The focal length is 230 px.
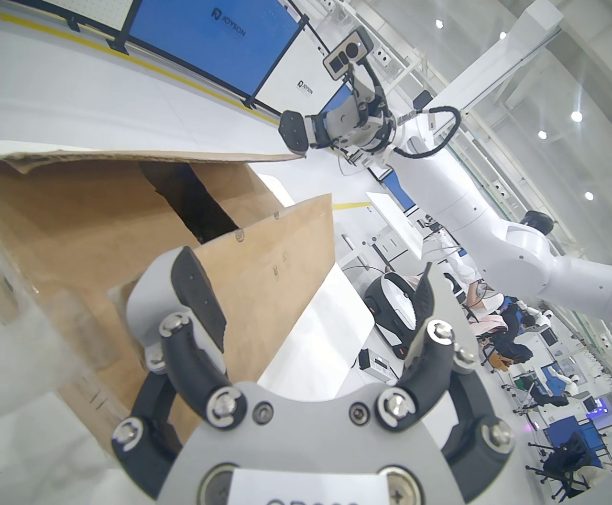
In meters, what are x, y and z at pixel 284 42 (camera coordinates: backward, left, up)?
(-2.373, 0.304, 2.294)

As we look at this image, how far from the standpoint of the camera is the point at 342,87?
357.9cm

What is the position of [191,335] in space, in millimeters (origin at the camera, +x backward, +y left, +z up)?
(-76, 41, -28)

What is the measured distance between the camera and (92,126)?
1.12 m

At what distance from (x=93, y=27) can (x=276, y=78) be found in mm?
1816

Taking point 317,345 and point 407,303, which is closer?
point 317,345

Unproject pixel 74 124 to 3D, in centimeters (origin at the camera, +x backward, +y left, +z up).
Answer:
(-105.1, 119.7, 64.6)

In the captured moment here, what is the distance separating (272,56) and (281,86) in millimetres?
444

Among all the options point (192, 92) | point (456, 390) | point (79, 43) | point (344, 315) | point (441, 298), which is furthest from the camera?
point (192, 92)

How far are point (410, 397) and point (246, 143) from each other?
8.530 feet

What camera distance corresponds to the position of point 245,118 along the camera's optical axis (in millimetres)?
2581

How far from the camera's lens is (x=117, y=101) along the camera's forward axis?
1335 mm

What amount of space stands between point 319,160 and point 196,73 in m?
2.12

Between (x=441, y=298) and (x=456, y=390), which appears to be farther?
(x=441, y=298)

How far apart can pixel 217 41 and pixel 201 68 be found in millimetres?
295

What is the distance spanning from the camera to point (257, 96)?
280.5cm

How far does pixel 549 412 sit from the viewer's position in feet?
12.30

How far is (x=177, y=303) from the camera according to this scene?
0.08 meters

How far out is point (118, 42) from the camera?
1.55 meters

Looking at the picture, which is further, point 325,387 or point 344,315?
point 344,315

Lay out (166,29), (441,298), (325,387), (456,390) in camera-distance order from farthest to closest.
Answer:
(166,29) → (325,387) → (441,298) → (456,390)

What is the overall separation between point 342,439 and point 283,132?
333 mm

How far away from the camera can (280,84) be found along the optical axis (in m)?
2.85
